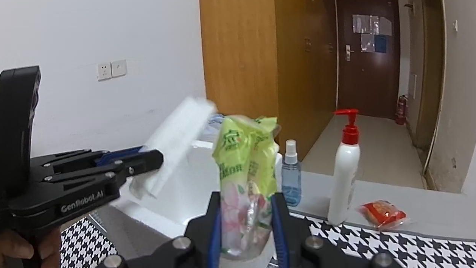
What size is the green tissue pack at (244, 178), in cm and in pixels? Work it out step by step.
Actual size ≈ 7.3 cm
Edges: (242, 260), (246, 116)
Size in the image = √((246 - 242)² + (260 - 116)²) = 144 px
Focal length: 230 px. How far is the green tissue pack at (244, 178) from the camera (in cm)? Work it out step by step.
Depth = focal length × actual size / size in the image = 230 × 7.3 / 144 = 11.7 cm
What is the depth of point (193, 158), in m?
0.341
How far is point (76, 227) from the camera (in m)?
0.366
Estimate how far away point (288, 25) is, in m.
1.474
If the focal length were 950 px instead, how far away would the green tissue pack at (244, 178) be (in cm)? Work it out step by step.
Depth = focal length × actual size / size in the image = 950 × 7.3 / 144 = 48.2 cm
